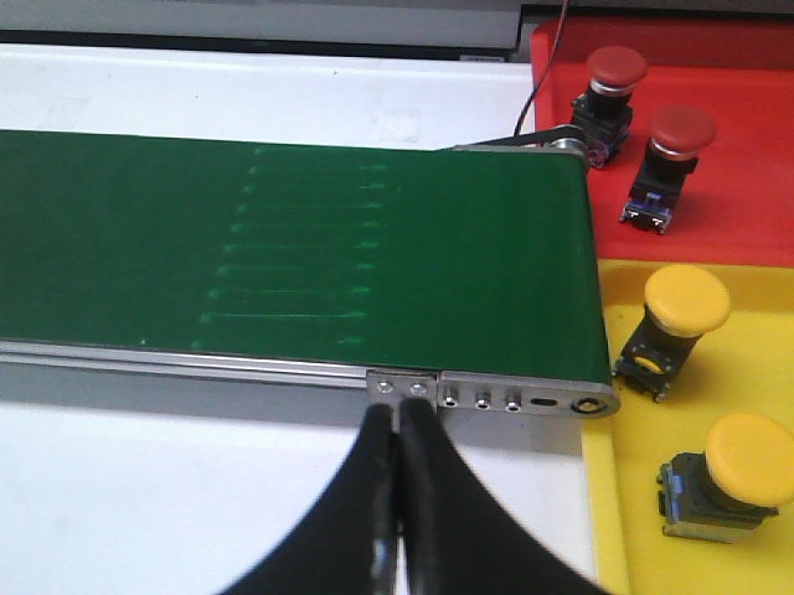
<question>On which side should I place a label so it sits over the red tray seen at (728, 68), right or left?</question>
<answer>right</answer>
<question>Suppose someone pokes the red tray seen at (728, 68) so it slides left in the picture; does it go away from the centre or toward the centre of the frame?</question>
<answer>toward the centre</answer>
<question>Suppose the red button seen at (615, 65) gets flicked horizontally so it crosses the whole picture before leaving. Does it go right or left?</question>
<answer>left</answer>
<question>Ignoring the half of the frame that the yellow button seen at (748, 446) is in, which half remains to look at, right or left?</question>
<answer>left</answer>
